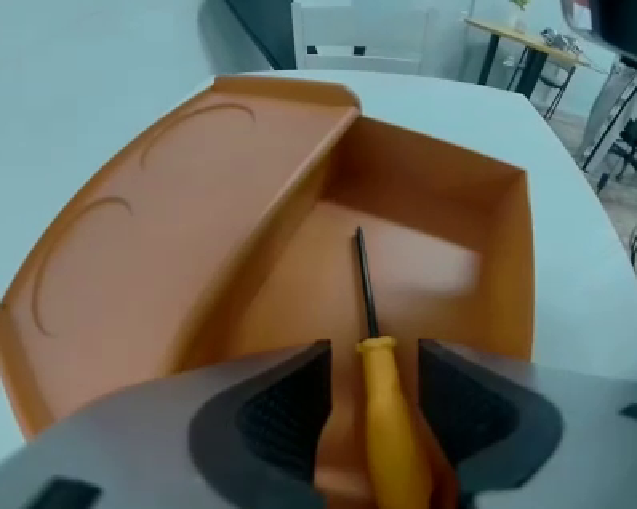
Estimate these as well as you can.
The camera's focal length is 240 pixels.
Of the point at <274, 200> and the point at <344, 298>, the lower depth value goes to the point at <274, 200>.
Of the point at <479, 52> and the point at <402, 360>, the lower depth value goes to the point at <402, 360>.
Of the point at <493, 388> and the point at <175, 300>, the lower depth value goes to the point at <493, 388>.
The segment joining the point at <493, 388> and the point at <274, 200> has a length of 11.2 cm.
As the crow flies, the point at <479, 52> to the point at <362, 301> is 272.2 cm.
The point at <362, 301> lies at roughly 13.9 cm from the camera.
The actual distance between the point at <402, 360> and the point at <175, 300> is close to 11.0 cm.
